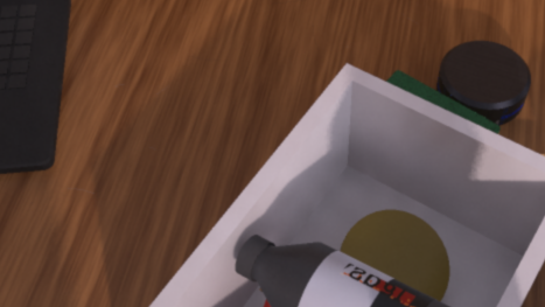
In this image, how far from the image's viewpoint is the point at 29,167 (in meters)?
0.699

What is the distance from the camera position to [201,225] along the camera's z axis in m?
0.666

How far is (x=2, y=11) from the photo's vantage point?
0.807 m

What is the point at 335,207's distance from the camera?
666mm

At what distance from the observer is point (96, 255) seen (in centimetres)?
65.5

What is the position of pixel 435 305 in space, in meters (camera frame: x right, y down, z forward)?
(0.101, 0.094, 0.472)

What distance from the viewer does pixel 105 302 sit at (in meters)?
0.629

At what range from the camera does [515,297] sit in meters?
0.485

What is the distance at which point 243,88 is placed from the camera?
752 mm

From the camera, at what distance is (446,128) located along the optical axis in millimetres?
570
